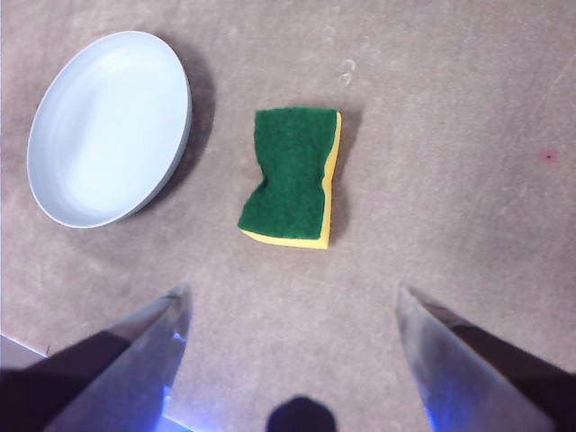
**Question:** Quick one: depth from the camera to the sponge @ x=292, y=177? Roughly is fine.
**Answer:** About 30 centimeters from the camera.

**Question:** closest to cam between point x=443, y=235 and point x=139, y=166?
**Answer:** Point x=443, y=235 is closer.

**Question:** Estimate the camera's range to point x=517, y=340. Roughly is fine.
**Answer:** I'd estimate 25 centimeters.

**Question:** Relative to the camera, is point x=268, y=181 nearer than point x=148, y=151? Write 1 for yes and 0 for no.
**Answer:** 1

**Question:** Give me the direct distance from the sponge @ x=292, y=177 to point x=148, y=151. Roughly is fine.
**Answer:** Best guess: 17 centimeters.

